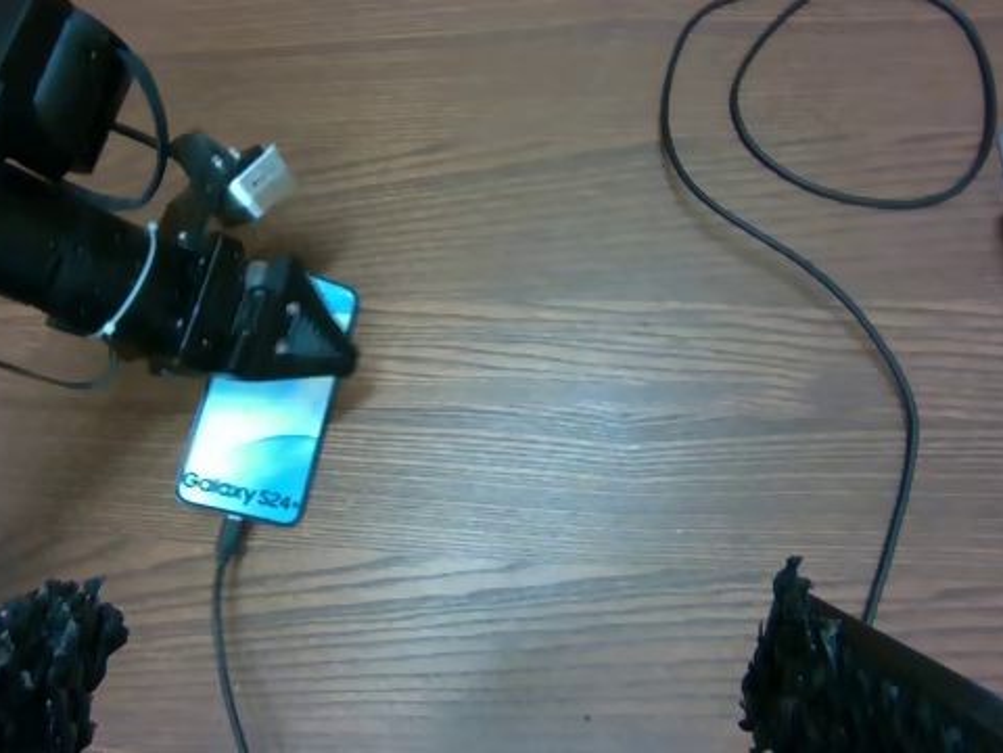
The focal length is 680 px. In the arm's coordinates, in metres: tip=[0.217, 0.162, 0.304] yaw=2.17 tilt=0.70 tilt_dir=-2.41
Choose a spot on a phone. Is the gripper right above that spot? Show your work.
Phone: at (260, 427)
Where the gripper would land: (498, 572)
Gap right in the image ~ -0.148 m
Gap up in the image ~ 0.085 m
Image right, in the arm's axes = (cos(yaw), sin(yaw)) = (cos(2.17), sin(2.17)) = (-0.564, 0.826)
Image up, in the arm's axes = (-sin(yaw), cos(yaw)) = (-0.826, -0.564)
Move = gap right * image right + gap up * image up = -0.148 * (-0.564, 0.826) + 0.085 * (-0.826, -0.564) = (0.013, -0.170) m
Goal = tip + move = (0.217, 0.162) + (0.013, -0.170) = (0.230, -0.008) m
Length of the move = sqrt(0.013**2 + (-0.170)**2) = 0.170 m
Lined up (within 0.02 m)? 0.170 >= 0.02, so no
